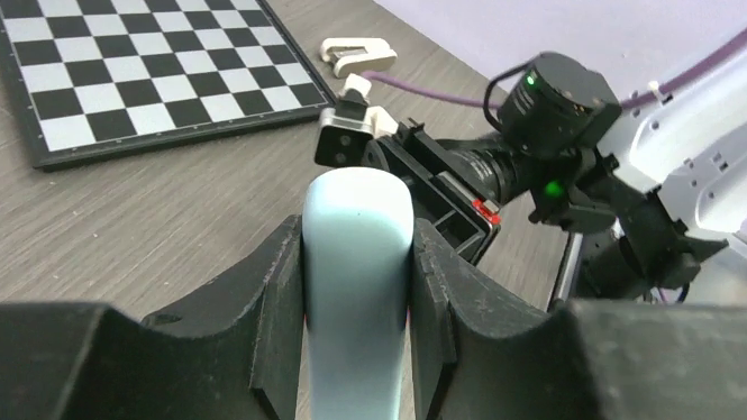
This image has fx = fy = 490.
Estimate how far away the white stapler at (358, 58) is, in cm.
70.2
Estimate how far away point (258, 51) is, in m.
0.58
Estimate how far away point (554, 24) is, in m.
0.72
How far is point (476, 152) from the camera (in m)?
0.35
